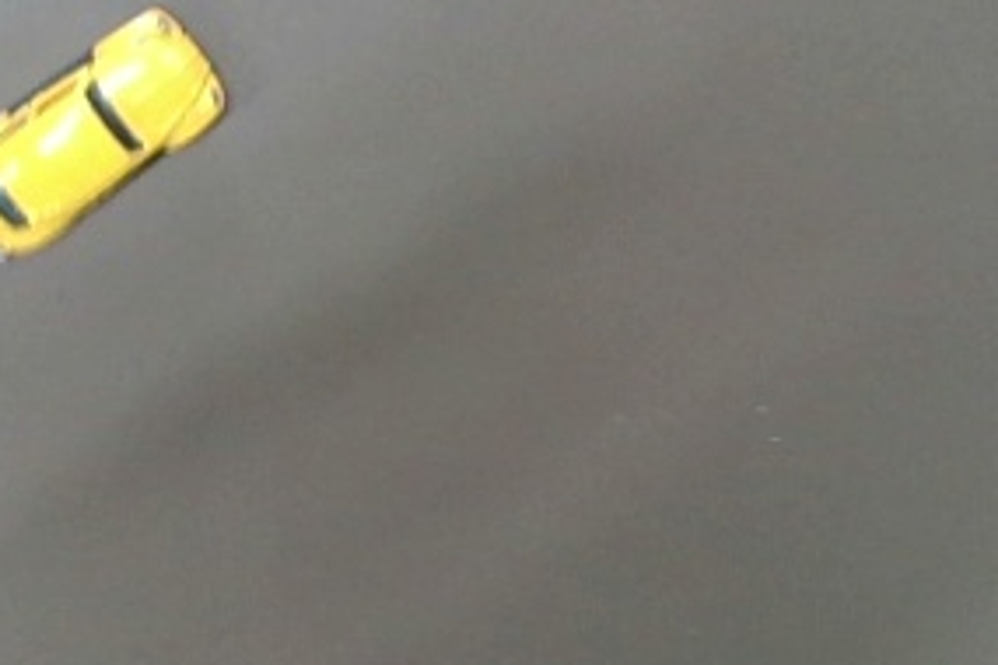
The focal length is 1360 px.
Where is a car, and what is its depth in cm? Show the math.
Position in the image: (82, 134)
Edge pixels: (43, 88), (116, 191)
Apparent span = sqrt((116 - 43)^2 + (191 - 88)^2) = 126 px
True span: about 4.5 cm
Depth = focal length * true span / apparent span = 1360 * 4.5 / 126 = 48.6 cm
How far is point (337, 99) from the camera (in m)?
0.52
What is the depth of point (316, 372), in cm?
53.8
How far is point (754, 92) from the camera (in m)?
0.54
